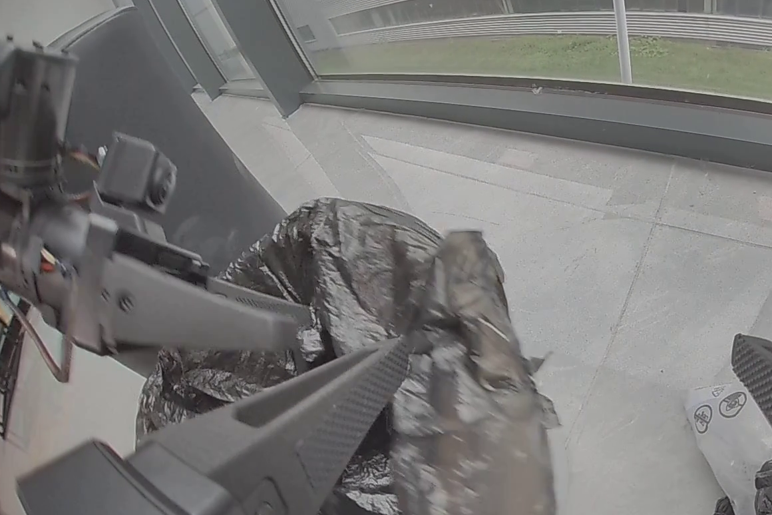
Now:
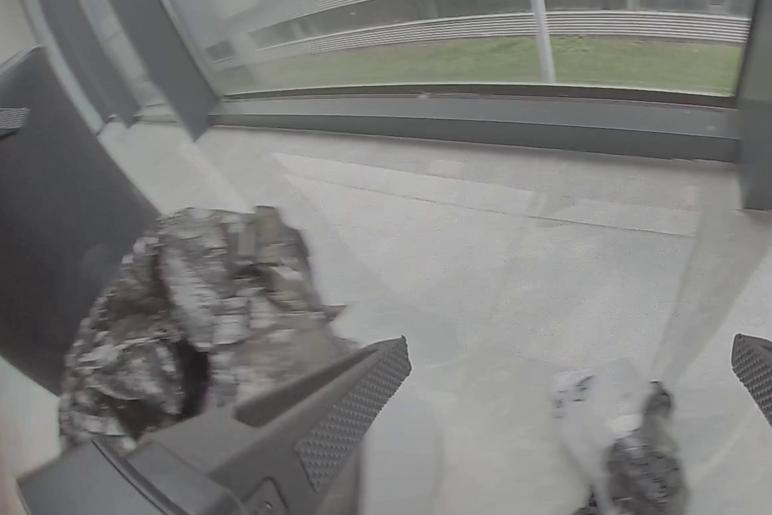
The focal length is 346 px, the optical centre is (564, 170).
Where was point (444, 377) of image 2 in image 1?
[568, 383]
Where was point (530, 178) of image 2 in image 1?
[653, 184]
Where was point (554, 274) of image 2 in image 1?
[684, 284]
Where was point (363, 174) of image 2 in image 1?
[470, 165]
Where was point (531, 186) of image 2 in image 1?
[654, 191]
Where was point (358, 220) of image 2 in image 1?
[468, 212]
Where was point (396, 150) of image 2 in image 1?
[506, 143]
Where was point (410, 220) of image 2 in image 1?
[526, 216]
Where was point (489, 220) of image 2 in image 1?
[612, 224]
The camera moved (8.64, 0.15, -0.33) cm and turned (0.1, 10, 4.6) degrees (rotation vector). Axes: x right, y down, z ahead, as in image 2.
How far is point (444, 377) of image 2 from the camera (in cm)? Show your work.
In image 1: (568, 383)
Lens distortion: too large to triangulate
Estimated depth: about 30.3 cm
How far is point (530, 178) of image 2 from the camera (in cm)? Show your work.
In image 1: (653, 184)
Lens distortion: small
With the camera's turn undone = (653, 184) rotated by (-0.1, -10, -4.6) degrees = (592, 180)
Parallax in x = 592 - 530 = 62 px
Pixels from centre = 592 - 564 = 28 px
Depth = (focal length * move right - pixels from centre * move ahead) / parallax = (346 * 8.64 - 28 * (-0.33)) / 62 = (2989.44 - (-9.24)) / 62 = 2998.68 / 62 = 48.4 cm
